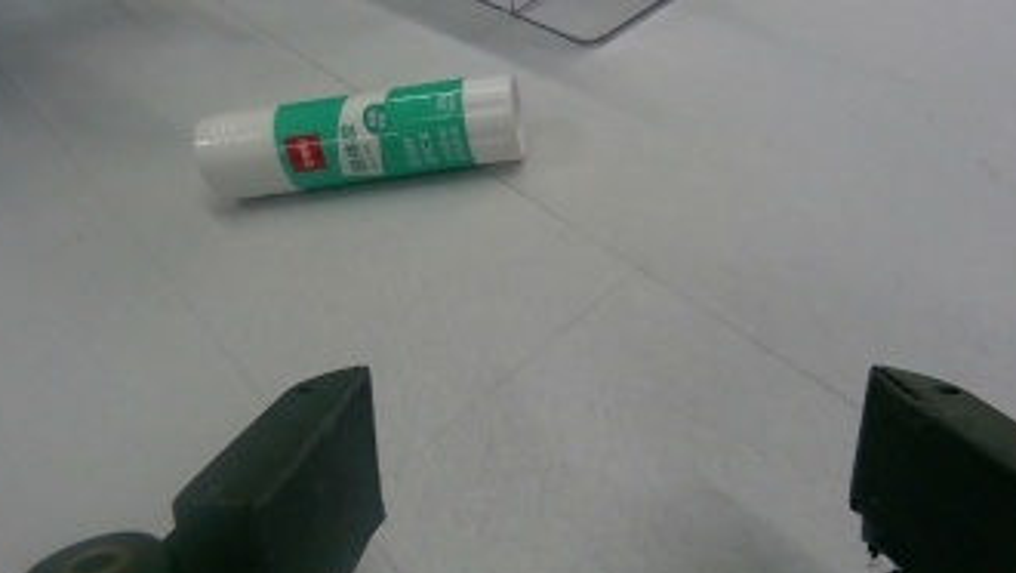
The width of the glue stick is 2.3 cm.
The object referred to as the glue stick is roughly 9.7 cm long.
